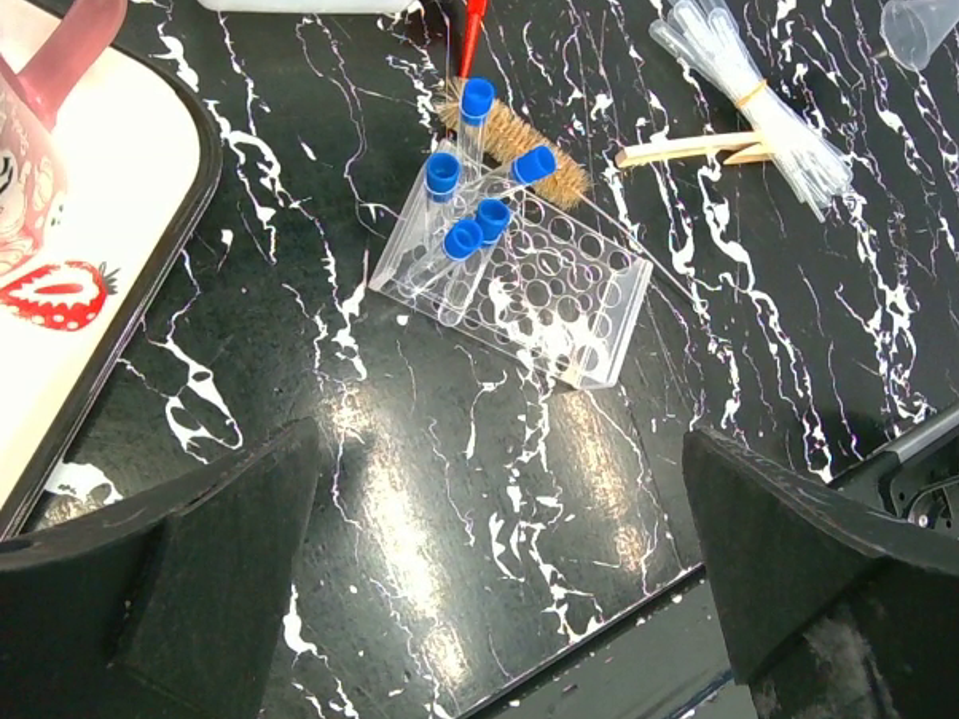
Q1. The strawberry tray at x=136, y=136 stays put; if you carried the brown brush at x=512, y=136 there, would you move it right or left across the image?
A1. left

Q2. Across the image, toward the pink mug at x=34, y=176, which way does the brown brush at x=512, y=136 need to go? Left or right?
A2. left

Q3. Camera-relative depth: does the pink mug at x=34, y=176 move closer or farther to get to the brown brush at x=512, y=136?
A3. farther

